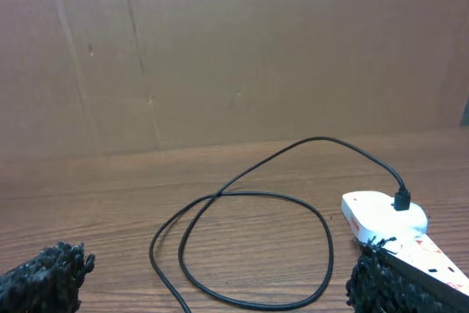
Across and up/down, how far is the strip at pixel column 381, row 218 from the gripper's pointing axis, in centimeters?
right 16.5 cm; down 11.0 cm
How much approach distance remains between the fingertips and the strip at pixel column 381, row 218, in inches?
6.6 in
